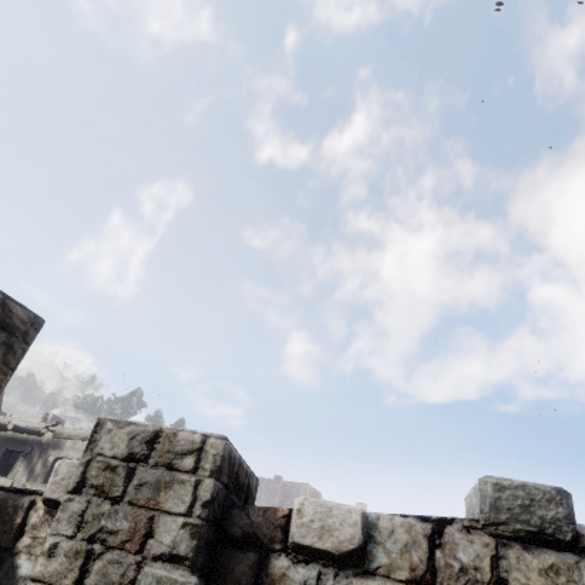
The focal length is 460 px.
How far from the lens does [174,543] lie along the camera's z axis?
3.26m

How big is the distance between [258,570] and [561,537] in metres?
2.28

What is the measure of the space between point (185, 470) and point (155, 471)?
26 cm

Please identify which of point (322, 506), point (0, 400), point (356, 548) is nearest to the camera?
point (356, 548)

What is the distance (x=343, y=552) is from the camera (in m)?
3.34

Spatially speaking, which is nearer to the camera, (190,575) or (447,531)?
(190,575)

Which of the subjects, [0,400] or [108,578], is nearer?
[108,578]

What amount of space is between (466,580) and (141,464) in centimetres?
267

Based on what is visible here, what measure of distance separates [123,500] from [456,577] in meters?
2.63

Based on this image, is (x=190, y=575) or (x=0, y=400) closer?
(x=190, y=575)

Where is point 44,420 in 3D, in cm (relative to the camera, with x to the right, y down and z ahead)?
(-1790, 948, 3209)

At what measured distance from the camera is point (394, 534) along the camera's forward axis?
11.2 feet

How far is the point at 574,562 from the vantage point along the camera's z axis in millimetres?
3117

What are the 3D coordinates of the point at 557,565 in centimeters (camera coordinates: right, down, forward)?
(191, 199, 312)

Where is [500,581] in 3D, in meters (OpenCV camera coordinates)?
(1.50, 2.10, 3.12)

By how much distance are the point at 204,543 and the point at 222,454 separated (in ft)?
2.20

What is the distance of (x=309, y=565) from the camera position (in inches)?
133

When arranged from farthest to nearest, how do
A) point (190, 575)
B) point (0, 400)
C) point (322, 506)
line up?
point (0, 400) → point (322, 506) → point (190, 575)

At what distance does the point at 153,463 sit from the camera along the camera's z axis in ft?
12.1

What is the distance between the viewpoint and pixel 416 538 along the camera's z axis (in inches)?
133

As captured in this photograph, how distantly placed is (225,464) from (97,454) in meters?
1.14

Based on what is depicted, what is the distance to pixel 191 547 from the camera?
3225 millimetres

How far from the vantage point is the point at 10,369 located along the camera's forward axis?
17.1ft
